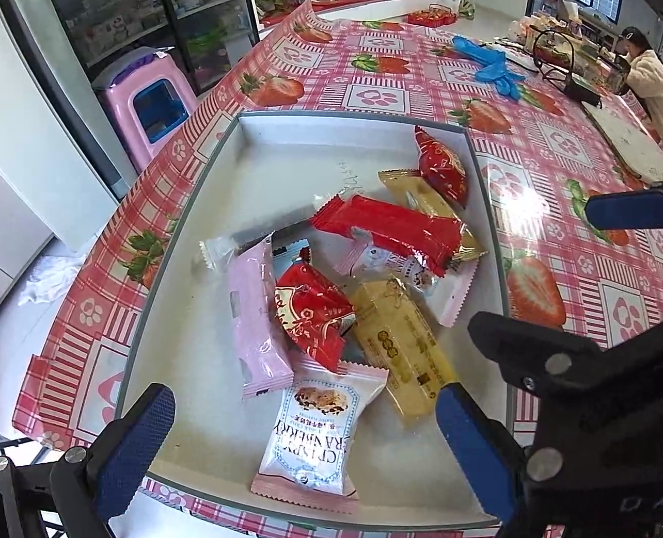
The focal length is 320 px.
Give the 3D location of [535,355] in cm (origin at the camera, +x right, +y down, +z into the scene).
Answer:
(5.5, 2.1, 7.0)

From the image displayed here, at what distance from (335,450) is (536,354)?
0.327 ft

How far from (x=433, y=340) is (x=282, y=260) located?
10.1 cm

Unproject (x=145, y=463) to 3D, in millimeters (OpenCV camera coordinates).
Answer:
(-56, 58, 71)

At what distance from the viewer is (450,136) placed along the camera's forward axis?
0.24 meters

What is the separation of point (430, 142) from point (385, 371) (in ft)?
0.58

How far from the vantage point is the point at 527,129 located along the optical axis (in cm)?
30.7

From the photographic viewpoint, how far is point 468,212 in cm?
22.5

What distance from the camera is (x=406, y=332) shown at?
15.8cm

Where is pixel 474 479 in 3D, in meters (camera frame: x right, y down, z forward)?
(0.041, 0.057, 0.067)

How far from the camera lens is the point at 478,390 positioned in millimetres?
158

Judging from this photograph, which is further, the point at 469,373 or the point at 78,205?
the point at 78,205

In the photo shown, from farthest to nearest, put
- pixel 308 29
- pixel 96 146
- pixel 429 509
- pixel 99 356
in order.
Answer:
pixel 96 146, pixel 308 29, pixel 99 356, pixel 429 509

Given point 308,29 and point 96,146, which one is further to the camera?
point 96,146

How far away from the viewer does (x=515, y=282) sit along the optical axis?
7.93 inches

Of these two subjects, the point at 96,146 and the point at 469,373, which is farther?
the point at 96,146

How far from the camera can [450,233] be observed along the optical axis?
170 mm

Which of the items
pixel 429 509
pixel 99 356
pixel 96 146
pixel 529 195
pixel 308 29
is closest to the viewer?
pixel 429 509

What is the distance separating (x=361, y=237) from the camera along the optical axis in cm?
19.1

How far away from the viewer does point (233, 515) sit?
0.13 meters

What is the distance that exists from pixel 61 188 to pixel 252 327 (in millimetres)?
1098

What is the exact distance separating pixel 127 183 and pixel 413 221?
116.3 centimetres

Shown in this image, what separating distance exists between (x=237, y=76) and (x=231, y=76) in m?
0.02
